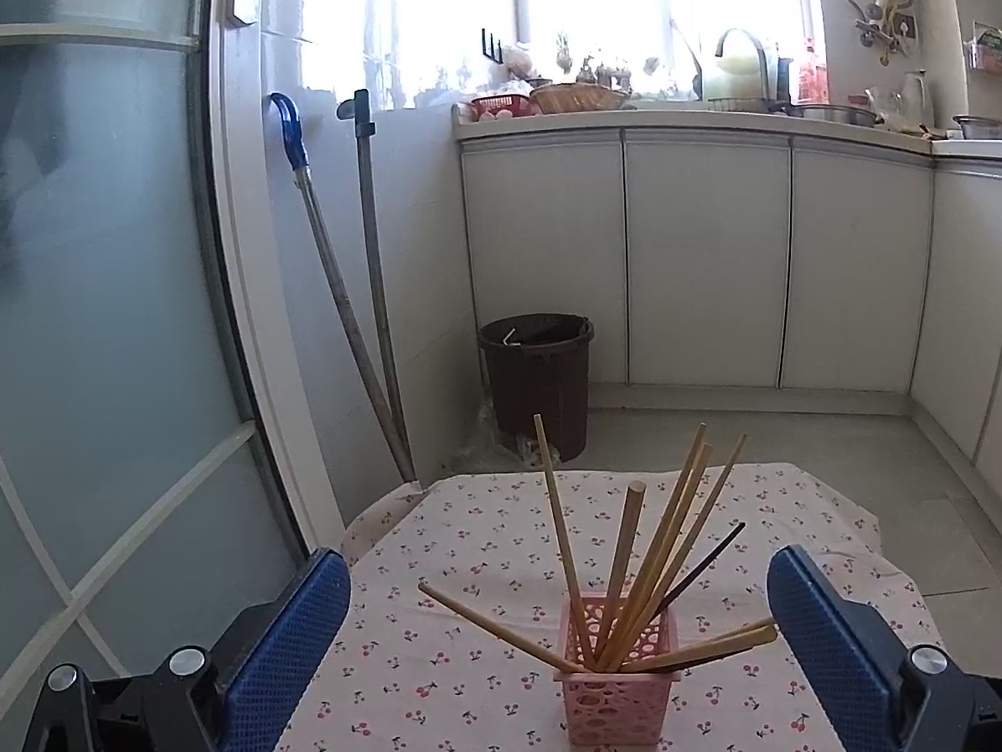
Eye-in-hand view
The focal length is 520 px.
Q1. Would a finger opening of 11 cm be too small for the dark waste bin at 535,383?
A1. Yes

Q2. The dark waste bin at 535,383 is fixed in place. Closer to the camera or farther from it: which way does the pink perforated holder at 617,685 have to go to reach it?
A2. farther

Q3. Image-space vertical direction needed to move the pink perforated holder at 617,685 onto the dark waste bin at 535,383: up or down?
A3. up

